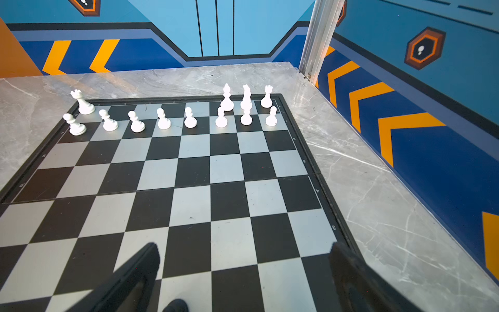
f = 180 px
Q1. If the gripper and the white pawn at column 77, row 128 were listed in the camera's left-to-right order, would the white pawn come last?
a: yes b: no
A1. b

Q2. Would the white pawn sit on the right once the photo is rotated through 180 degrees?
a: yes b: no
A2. a

